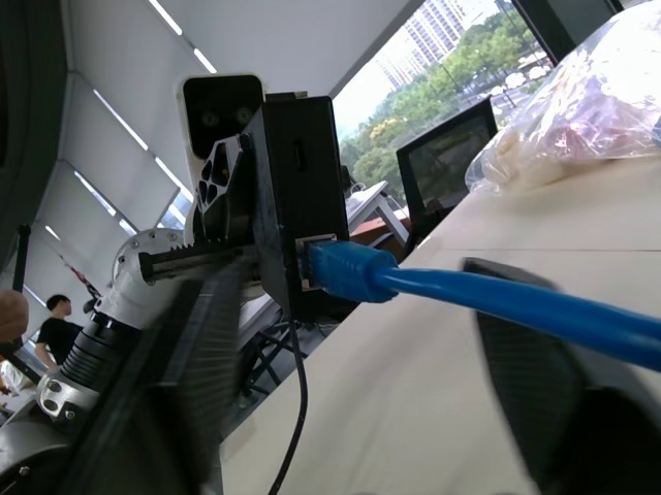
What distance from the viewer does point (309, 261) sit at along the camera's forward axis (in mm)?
113

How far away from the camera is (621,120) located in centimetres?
36.0

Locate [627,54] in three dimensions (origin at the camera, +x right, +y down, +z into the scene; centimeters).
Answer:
(29.6, -18.9, 39.5)

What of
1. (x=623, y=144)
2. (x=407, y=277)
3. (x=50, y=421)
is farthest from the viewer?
(x=623, y=144)

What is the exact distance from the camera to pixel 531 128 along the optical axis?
449 mm

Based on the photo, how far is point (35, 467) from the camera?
9.04 inches

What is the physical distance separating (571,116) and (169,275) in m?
0.42

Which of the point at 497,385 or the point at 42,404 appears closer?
the point at 497,385

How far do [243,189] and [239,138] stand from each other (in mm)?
17

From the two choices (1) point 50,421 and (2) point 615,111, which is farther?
(2) point 615,111

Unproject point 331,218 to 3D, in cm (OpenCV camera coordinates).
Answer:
(0.2, -0.8, 11.6)

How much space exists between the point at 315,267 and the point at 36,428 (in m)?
0.25

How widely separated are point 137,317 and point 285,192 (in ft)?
0.62

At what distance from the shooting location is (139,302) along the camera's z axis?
25.7 cm

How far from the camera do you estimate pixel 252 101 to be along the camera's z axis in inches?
7.90

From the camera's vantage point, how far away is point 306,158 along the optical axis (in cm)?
11.5

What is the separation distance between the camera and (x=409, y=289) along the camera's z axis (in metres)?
0.08

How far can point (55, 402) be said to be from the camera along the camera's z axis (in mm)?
254

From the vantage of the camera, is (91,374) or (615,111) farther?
(615,111)

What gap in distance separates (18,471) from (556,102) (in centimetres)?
54.5

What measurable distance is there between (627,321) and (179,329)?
0.217 feet

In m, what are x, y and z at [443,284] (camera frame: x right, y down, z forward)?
(0.021, 0.006, 0.071)

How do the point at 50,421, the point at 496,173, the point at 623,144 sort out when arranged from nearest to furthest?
1. the point at 50,421
2. the point at 623,144
3. the point at 496,173
